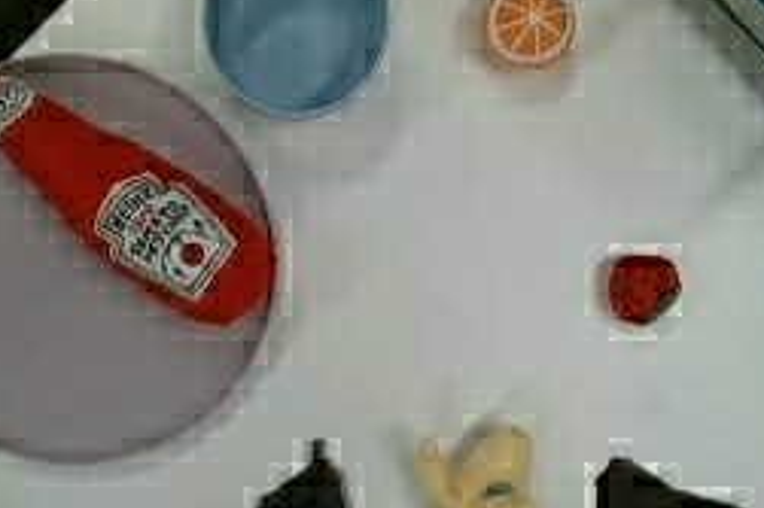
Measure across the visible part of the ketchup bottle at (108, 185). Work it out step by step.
True size ≈ 6.3 cm
Opposite edges: (77, 229), (139, 143)
Apparent size = sqrt((139 - 77)^2 + (229 - 143)^2) = 106 px
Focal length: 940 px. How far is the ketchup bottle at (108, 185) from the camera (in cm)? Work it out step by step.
Distance from the camera = focal length * true size / apparent size = 940 * 6.3 / 106 = 55.9 cm
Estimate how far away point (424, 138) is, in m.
0.603
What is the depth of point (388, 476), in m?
0.594
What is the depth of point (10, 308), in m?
0.588
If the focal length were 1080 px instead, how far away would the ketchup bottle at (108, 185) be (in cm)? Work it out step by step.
Distance from the camera = focal length * true size / apparent size = 1080 * 6.3 / 106 = 64.2 cm
